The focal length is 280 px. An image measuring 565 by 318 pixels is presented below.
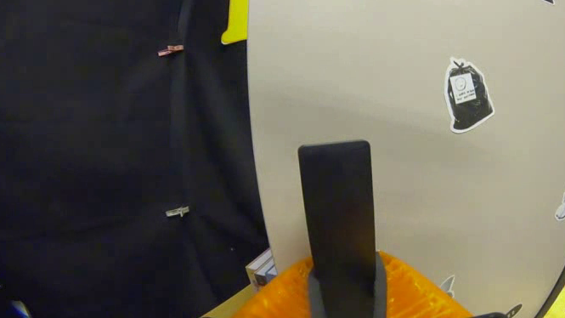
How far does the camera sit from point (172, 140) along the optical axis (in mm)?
1016

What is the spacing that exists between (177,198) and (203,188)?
12.4cm

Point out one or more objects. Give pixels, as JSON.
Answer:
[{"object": "flat black upright handle", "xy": [336, 221]}, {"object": "white shoe cabinet door", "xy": [397, 34]}, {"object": "yellow plush toy", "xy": [561, 315]}, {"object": "small box", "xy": [261, 267]}]

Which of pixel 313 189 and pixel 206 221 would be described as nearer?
pixel 313 189

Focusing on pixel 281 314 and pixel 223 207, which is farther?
pixel 223 207

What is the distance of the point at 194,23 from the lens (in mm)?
943

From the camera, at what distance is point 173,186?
100.8 cm

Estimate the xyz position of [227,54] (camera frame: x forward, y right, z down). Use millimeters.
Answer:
(892, -208, -399)

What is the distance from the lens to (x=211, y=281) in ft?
3.48

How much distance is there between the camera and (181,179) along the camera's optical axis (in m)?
1.04

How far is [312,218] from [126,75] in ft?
3.19

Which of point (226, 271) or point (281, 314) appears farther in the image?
point (226, 271)

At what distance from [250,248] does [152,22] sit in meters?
1.04

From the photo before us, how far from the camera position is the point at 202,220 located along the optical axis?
1.04m

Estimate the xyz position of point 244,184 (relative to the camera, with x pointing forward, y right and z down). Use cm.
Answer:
(93.4, -13.1, 9.7)

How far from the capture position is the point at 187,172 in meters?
1.03

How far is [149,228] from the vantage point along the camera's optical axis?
894 mm

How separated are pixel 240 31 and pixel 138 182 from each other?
67.8 centimetres
